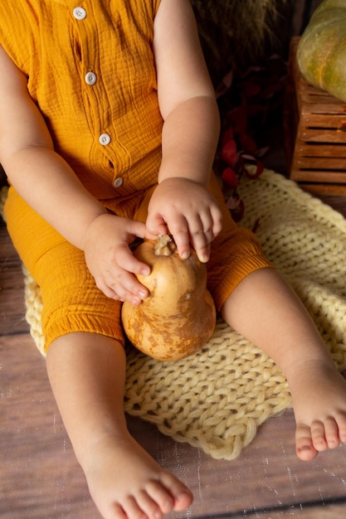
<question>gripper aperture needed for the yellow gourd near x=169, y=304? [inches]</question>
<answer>3.8 in</answer>
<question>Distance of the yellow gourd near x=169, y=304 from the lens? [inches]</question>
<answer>36.1 in</answer>
